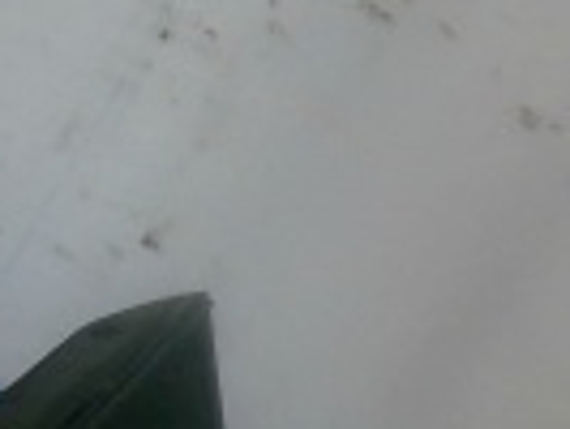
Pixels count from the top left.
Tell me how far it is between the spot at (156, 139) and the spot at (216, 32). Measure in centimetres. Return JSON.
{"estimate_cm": 4.5}
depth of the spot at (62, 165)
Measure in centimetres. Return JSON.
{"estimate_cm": 37.2}
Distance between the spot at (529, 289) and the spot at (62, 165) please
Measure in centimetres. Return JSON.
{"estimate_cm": 17.7}
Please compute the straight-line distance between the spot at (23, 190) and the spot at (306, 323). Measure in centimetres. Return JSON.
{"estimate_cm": 11.5}
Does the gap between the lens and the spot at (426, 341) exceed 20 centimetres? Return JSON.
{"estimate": true}
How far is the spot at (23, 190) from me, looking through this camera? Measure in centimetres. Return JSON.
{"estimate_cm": 37.4}
